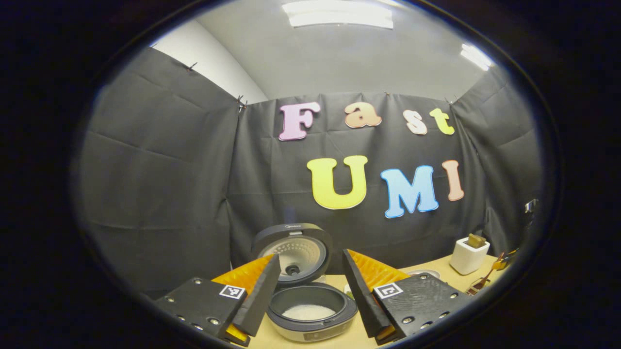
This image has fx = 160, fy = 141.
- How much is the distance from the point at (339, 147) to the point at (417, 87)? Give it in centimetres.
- around 269.8 cm
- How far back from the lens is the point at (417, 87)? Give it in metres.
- around 1.909 m
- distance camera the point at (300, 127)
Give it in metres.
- around 1.009 m
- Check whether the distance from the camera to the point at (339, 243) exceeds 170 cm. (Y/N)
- N
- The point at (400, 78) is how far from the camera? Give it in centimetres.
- around 185.8 cm
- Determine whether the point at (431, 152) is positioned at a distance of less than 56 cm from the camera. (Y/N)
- N
